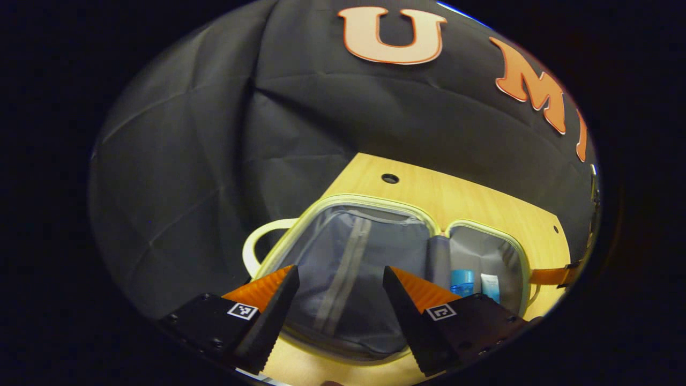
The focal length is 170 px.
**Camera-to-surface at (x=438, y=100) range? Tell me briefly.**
36.3 cm.

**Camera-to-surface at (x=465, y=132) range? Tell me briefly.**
39.8 cm.

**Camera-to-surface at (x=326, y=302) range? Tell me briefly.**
18.3 cm.

